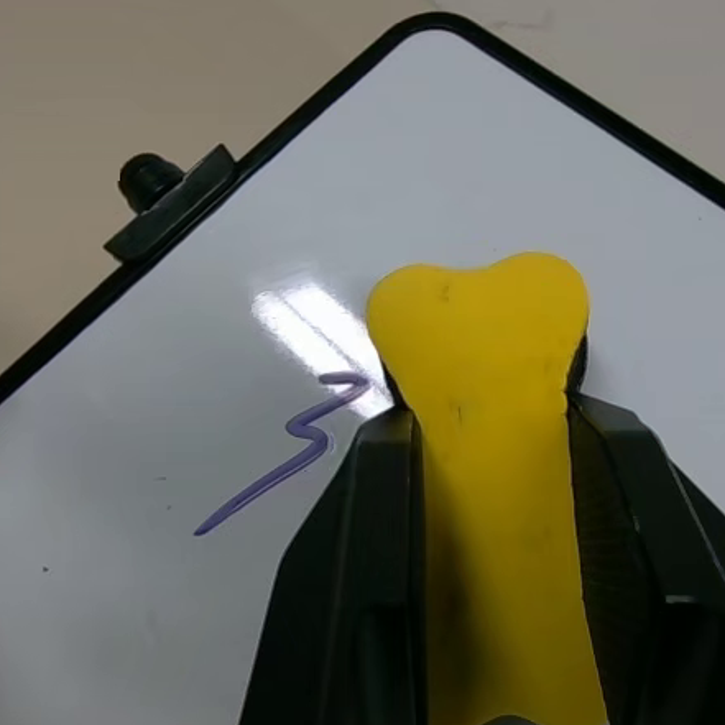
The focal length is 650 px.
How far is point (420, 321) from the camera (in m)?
0.103
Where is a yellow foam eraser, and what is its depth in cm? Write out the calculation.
Position in the image: (477, 344)
Edges: (475, 270), (495, 716)
Span in the image = √((495 - 475)² + (716 - 270)²) = 446 px
Actual span ≈ 6.5 cm
Distance = focal length · actual span / span in the image = 650 · 6.5 / 446 = 9.5 cm
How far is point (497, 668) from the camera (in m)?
0.089
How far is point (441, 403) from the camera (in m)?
0.098
